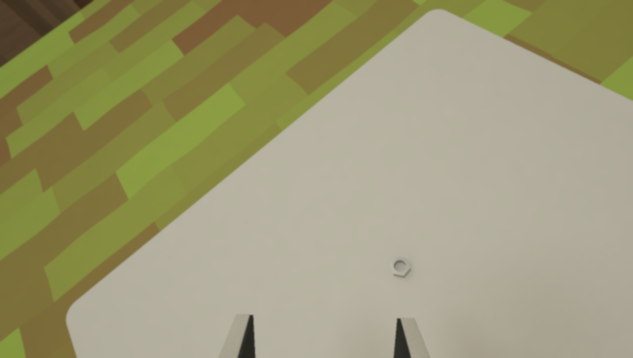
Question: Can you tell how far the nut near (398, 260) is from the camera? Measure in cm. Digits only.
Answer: 27.7

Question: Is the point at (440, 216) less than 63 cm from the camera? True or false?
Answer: True

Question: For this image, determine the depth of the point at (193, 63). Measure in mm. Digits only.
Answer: 463

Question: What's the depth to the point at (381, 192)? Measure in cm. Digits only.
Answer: 31.2

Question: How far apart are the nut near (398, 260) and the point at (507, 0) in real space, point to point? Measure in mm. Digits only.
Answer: 277

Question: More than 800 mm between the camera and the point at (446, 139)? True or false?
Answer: False

